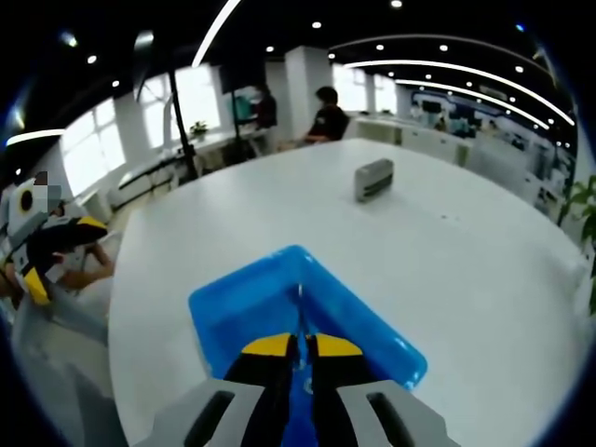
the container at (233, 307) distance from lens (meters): 0.188
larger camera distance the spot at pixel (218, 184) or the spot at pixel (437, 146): spot at pixel (437, 146)
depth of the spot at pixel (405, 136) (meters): 1.988
